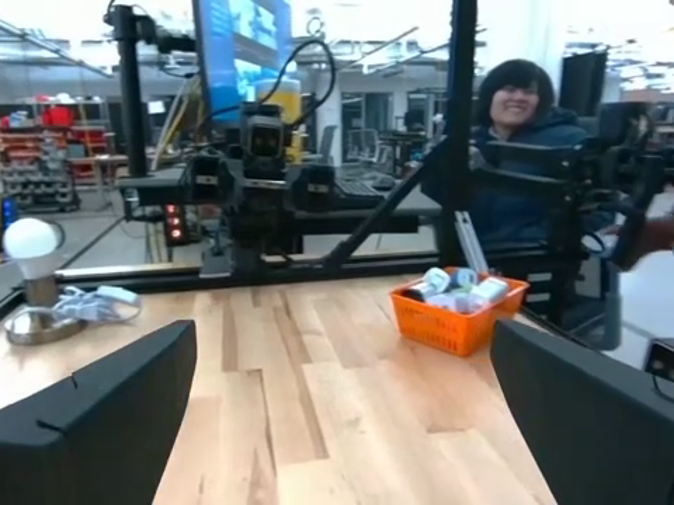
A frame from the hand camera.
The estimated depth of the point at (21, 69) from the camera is 421.8 centimeters.
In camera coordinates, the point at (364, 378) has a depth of 47.8 centimeters.
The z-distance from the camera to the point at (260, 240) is 75.9 centimeters.
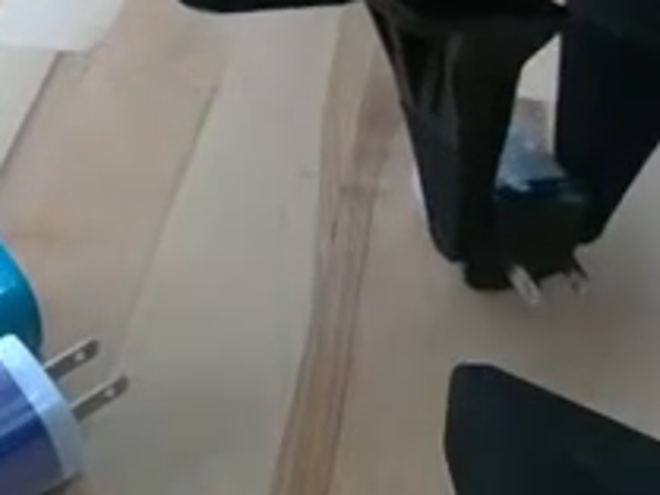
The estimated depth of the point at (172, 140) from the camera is 30.1 centimeters.
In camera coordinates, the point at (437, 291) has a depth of 26.6 centimeters.
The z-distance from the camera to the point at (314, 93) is 31.8 centimeters.
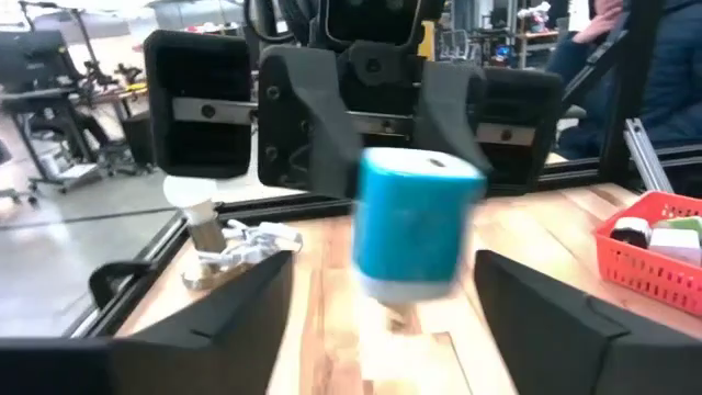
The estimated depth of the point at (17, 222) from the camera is 297.5 centimeters.
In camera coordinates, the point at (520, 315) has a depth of 8.2 centimeters.
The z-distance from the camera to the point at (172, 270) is 49.4 centimeters.
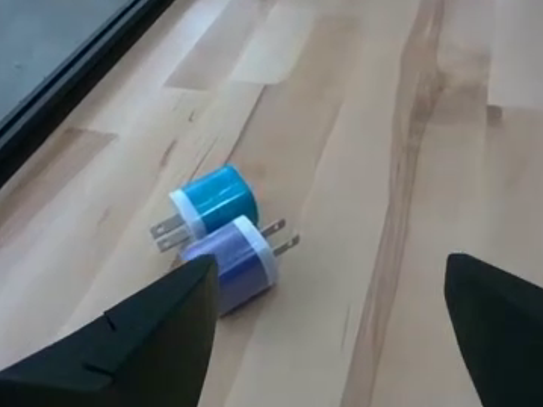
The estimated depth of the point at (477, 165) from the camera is 26.0 centimeters.
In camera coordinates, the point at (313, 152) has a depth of 28.4 centimeters.
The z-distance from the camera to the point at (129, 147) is 31.0 centimeters.
